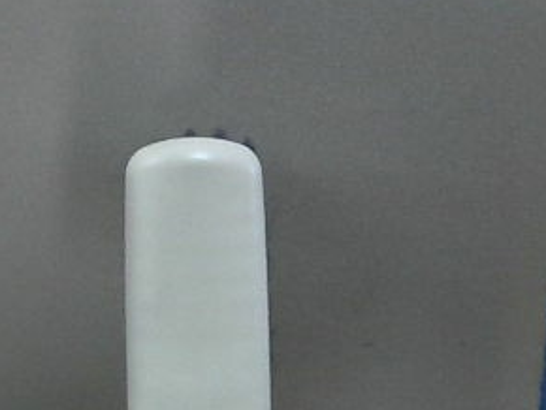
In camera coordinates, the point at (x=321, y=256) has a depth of 29.5cm.
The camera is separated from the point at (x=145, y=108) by 29.4cm.
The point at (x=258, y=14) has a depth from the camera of 29.3cm.
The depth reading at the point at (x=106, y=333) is 29.6cm.
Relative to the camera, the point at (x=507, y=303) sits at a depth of 29.4cm.
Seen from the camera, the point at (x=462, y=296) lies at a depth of 29.5cm.
